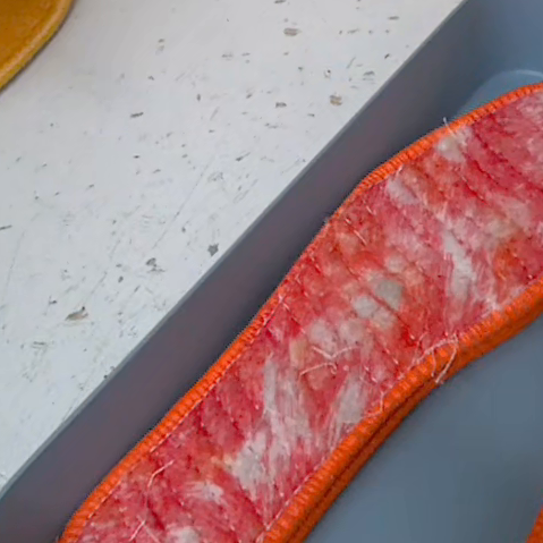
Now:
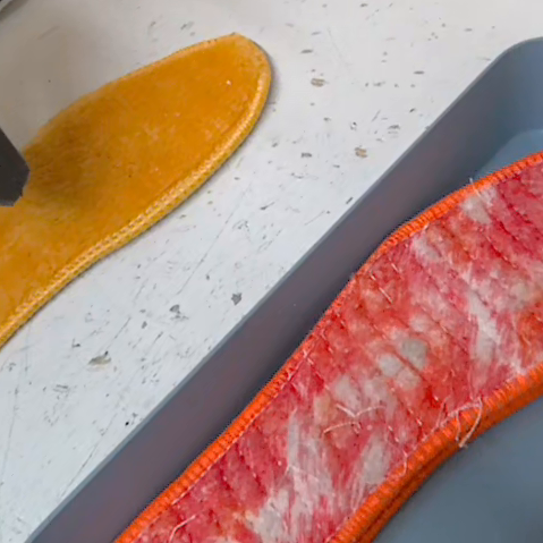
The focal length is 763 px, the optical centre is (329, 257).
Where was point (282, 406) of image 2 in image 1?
[258, 351]
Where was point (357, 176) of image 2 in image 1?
[331, 122]
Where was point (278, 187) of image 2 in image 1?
[253, 138]
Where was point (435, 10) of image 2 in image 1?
out of view
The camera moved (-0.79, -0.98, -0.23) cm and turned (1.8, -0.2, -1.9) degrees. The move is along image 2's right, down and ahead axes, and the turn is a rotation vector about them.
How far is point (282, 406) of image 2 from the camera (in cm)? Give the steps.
Same point in image 1: (258, 351)
Lens distortion: small, but non-square pixels can throw off triangulation
Depth ≈ 24.8 cm
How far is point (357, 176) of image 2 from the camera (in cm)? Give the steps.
Same point in image 1: (331, 122)
Lens distortion: small, but non-square pixels can throw off triangulation
Depth ≈ 32.2 cm
